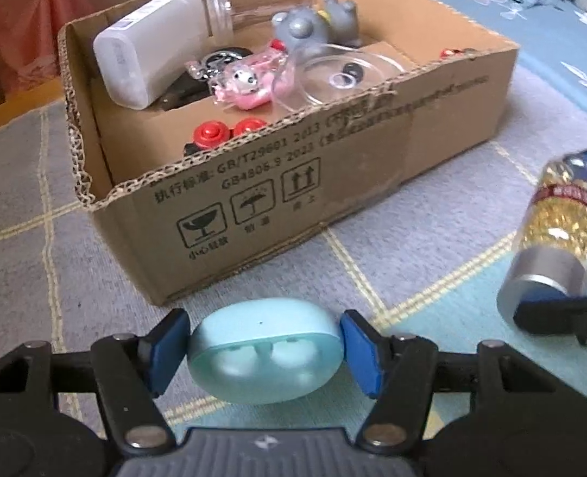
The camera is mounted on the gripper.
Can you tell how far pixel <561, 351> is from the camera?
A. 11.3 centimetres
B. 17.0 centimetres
B.
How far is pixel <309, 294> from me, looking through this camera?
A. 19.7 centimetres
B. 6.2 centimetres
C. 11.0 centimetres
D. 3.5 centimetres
A.
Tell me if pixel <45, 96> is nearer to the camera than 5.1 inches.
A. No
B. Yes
A.
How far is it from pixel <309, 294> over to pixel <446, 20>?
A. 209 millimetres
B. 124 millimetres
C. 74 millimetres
A.
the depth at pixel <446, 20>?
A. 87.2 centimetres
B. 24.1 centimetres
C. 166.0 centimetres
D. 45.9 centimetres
B.
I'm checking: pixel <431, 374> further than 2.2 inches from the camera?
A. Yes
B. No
A.
